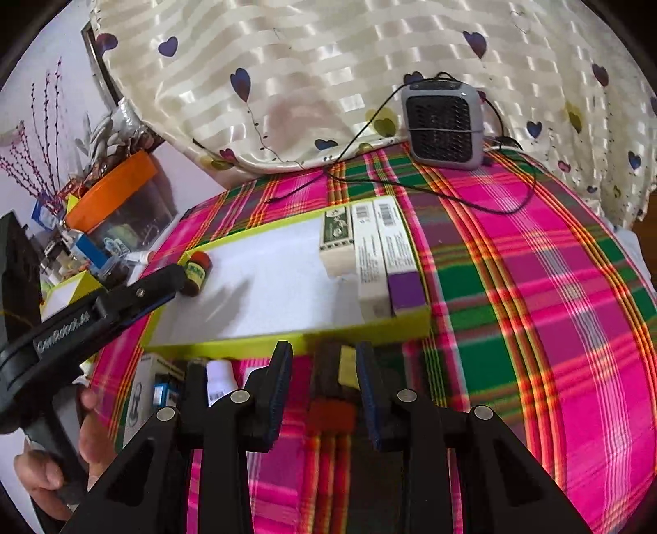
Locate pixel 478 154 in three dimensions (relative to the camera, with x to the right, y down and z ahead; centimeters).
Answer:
(21.0, -17.8, 27.0)

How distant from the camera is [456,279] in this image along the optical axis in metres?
0.19

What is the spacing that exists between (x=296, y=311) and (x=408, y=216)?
163 millimetres

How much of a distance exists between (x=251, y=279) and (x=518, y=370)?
265 millimetres

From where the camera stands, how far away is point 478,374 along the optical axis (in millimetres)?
138

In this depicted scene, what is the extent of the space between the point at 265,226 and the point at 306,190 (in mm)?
145

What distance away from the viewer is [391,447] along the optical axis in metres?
0.07

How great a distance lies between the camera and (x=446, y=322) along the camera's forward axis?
6.76 inches

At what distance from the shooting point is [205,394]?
6.85 inches

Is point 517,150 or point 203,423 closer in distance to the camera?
point 203,423

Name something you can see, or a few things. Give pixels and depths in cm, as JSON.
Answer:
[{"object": "container", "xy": [369, 326], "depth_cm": 15.7}, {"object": "grey fan", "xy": [442, 123], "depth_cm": 26.9}]

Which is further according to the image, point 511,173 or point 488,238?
point 511,173

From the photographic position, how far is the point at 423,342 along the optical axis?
0.17 meters

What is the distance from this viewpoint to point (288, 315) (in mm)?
220

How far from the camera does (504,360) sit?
13.6cm

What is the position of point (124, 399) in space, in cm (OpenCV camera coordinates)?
(-24.9, 14.3, 21.2)

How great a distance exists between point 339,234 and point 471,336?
139mm

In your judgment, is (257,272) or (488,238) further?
(257,272)
